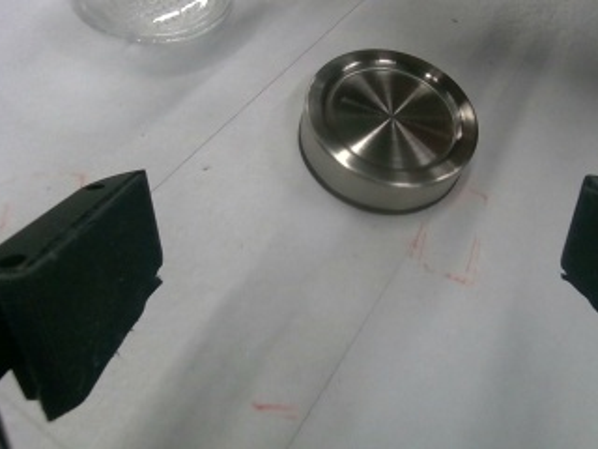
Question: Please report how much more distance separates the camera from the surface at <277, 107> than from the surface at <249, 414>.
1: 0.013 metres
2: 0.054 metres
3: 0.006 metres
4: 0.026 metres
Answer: 2

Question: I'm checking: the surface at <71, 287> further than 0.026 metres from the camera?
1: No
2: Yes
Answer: 2

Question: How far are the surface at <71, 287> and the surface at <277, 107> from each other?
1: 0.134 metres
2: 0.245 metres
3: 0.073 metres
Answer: 1

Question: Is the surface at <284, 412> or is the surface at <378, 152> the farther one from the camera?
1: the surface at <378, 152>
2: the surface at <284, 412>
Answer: 1

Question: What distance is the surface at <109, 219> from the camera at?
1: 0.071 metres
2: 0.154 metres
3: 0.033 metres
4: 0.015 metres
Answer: 1

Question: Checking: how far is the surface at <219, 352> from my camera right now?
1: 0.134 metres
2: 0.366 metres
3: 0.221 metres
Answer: 1

